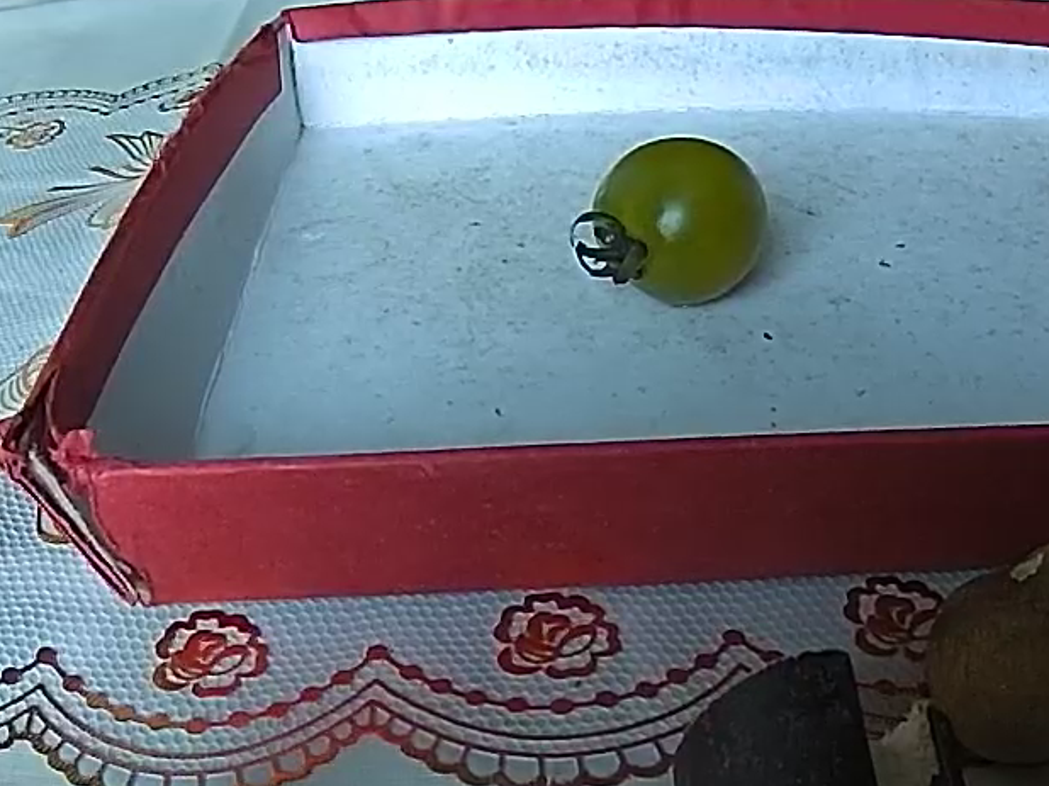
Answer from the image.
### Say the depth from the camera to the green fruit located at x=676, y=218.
23.7 centimetres

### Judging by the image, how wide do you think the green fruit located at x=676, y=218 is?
3.4 centimetres

